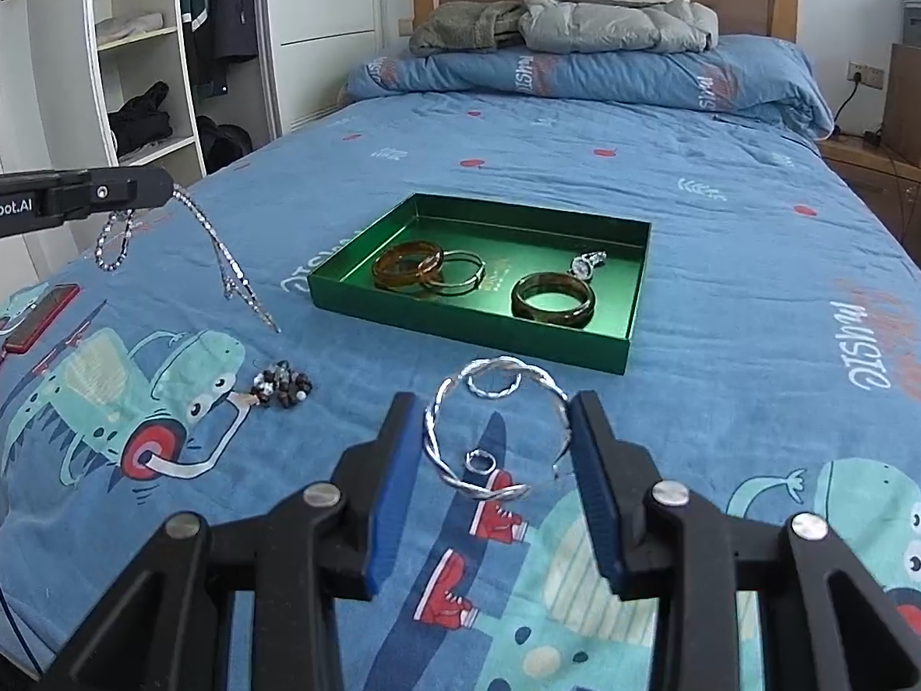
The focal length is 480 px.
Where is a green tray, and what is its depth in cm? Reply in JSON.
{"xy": [518, 240], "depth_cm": 55.0}
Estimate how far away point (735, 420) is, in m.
0.306
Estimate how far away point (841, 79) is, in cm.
140.6
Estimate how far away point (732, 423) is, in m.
0.303
